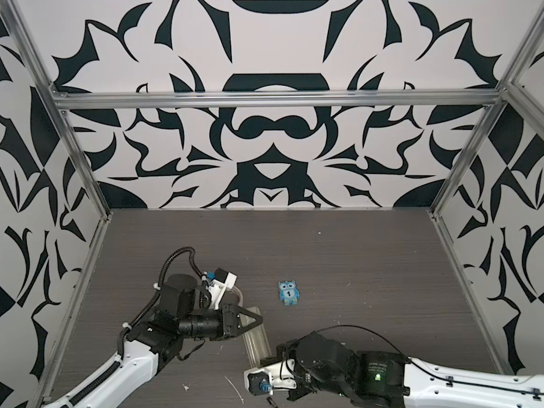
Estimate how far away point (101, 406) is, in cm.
48.0
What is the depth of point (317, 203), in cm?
127.0
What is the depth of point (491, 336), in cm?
99.2
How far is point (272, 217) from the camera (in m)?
1.246
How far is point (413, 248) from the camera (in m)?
1.155
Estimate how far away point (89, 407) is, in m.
0.459
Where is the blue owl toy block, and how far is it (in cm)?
(288, 291), 100.4 cm
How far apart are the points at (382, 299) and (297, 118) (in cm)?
58.6
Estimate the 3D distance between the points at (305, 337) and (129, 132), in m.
0.813
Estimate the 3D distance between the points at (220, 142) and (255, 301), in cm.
49.1
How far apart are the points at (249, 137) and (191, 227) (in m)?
0.373
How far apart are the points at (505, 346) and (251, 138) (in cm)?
91.6
